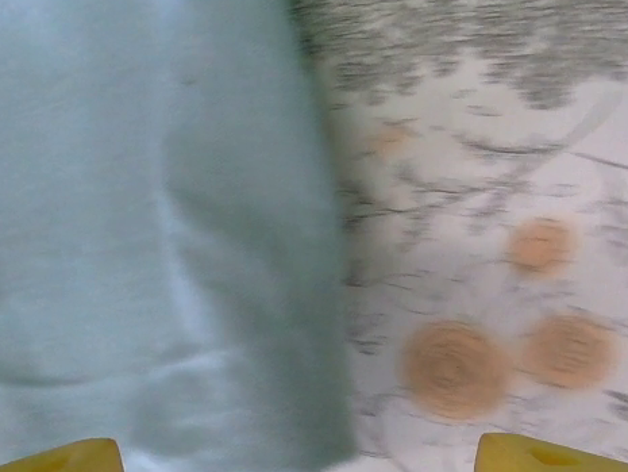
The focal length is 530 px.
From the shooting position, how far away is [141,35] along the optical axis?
0.615 ft

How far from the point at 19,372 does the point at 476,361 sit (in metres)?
0.174

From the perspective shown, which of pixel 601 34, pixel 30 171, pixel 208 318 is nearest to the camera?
pixel 208 318

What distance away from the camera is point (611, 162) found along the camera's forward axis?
0.597 ft

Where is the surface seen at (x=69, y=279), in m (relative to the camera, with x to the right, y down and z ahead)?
(-0.094, 0.017, 0.198)

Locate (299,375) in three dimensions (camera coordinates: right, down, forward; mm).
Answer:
(-4, 41, 153)

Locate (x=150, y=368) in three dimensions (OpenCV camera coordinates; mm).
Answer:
(-56, 45, 177)

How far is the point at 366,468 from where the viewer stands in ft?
0.694

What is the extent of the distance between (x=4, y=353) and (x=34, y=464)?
5.71 inches

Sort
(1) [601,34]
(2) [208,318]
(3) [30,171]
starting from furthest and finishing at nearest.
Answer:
(3) [30,171] → (1) [601,34] → (2) [208,318]

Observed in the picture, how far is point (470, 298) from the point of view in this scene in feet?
0.646

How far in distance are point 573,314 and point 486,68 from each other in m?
0.092

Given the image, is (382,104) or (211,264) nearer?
(211,264)

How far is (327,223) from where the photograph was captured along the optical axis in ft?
0.595

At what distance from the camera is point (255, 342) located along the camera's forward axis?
15.2 cm

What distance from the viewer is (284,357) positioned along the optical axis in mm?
153

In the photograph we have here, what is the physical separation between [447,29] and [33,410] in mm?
208

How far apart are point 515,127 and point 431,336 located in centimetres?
8.1

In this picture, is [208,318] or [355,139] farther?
[355,139]

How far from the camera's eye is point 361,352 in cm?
20.9

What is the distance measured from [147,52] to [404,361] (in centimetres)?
14.8

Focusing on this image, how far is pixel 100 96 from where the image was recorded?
0.196 meters

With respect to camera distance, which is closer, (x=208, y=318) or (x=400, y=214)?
(x=208, y=318)
